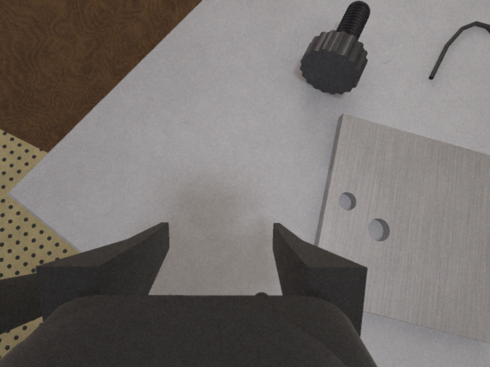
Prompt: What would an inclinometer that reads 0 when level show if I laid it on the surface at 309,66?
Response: 90 degrees

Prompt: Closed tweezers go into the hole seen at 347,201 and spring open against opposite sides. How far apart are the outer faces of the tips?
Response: 0.014 metres

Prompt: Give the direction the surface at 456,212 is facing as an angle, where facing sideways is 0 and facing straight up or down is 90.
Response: 90 degrees

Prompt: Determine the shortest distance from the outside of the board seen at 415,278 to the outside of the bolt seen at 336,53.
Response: 0.017 metres

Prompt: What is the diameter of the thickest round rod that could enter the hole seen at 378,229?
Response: 0.017 metres

